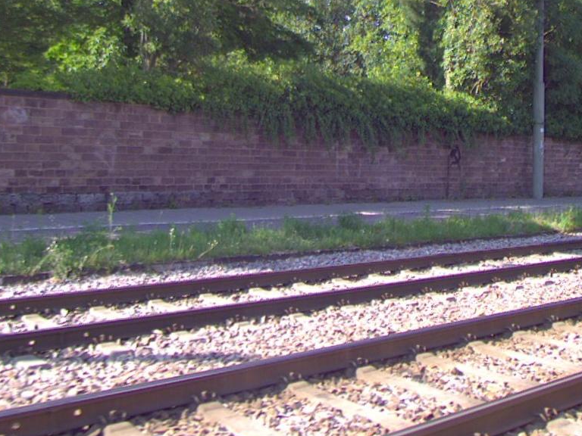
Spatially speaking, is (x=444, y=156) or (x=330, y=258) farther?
(x=444, y=156)

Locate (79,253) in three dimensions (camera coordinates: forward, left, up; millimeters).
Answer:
(9513, 2666, -429)

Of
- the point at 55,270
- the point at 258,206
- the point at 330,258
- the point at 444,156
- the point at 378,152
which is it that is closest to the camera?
the point at 55,270

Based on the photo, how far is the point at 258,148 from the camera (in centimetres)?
1823

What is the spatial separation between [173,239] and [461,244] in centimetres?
526

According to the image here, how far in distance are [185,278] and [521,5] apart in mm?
17343

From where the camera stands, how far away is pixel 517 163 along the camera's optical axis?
25.4 metres

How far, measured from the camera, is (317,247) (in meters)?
11.7

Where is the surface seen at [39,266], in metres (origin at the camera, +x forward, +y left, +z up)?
(8.89, 2.95, -0.54)

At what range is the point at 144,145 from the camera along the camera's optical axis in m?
16.2

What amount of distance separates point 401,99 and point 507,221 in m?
6.97

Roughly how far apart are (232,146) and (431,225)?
555cm

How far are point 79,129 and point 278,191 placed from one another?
5391 millimetres

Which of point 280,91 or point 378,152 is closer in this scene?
point 280,91

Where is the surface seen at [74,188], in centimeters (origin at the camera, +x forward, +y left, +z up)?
(1525, 440, 59)

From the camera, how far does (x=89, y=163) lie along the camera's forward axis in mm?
15415

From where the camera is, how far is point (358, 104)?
778 inches

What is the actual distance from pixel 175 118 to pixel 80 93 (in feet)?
7.63

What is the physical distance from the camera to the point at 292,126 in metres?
18.5

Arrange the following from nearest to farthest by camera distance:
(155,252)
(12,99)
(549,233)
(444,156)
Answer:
1. (155,252)
2. (12,99)
3. (549,233)
4. (444,156)

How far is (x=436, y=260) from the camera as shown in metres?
10.9

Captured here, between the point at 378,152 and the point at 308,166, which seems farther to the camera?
the point at 378,152

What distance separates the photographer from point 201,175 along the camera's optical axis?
56.4 ft
